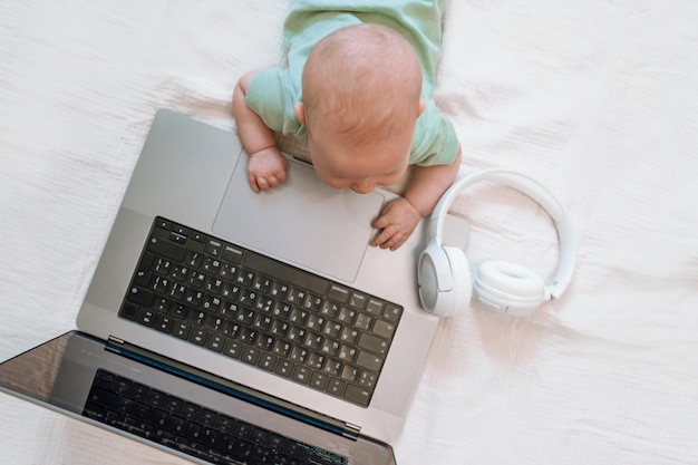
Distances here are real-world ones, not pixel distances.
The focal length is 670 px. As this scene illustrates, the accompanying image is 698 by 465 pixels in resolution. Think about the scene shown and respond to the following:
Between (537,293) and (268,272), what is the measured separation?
0.32m

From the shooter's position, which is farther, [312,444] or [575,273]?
[575,273]

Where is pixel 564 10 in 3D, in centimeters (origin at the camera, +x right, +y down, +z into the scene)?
(28, -29, 87)

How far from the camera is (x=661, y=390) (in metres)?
0.85

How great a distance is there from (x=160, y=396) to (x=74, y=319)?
205 mm

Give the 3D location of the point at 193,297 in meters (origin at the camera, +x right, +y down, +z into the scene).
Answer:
(-0.18, 0.07, 0.77)

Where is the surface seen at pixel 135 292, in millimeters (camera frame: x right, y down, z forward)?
(-246, 69, 767)

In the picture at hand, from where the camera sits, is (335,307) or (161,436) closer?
(161,436)

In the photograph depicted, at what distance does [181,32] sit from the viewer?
2.76 feet

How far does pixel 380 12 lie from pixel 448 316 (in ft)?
1.24

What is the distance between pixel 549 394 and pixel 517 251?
19cm

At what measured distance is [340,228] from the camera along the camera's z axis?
79cm

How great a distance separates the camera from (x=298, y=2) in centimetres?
83

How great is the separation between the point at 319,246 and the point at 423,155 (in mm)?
162

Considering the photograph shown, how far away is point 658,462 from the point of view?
2.78 feet

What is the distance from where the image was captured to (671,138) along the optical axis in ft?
2.86

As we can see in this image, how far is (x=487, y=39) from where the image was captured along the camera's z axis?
866mm

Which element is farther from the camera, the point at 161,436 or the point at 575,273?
the point at 575,273

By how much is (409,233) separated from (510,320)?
0.59 feet

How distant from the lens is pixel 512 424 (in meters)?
0.84

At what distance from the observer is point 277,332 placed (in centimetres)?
77
